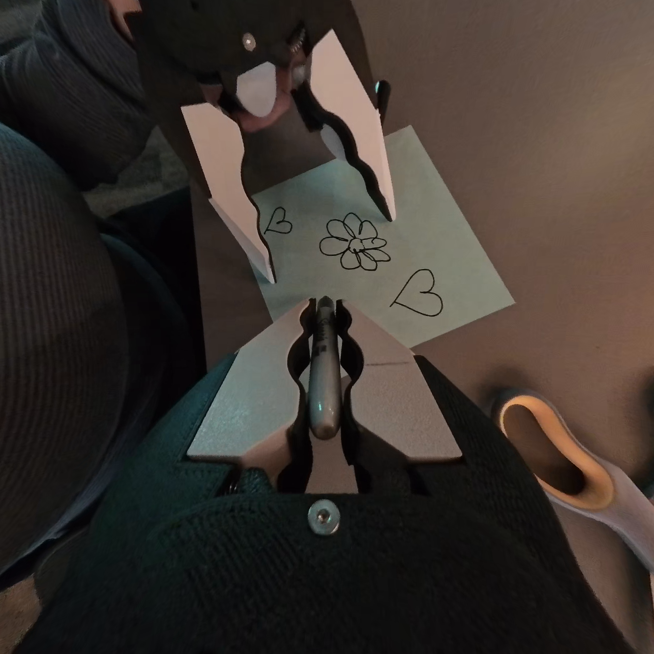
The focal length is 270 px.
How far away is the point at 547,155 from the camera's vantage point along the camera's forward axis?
198mm

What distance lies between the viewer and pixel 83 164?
0.803ft

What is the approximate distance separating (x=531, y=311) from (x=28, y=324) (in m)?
0.308

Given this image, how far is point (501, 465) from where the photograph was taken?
62 millimetres

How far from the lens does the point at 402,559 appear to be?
0.148 ft

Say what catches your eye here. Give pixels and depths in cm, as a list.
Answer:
- grey-barrelled black marker pen (323, 382): 9.0 cm

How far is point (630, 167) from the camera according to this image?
191 millimetres

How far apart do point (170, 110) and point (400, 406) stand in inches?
6.66

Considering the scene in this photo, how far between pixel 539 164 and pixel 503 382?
0.159 metres

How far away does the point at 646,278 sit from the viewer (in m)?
0.177

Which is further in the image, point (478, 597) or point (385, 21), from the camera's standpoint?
point (385, 21)

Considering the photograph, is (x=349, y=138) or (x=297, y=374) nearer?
(x=297, y=374)

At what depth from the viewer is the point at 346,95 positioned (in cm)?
15.0

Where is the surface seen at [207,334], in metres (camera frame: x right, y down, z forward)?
(-0.086, 0.005, 0.197)

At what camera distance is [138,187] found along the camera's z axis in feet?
3.876

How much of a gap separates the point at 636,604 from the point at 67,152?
0.498 m

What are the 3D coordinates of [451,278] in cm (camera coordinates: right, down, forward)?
(8.6, -3.4, 18.9)

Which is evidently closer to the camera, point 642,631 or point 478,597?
point 478,597
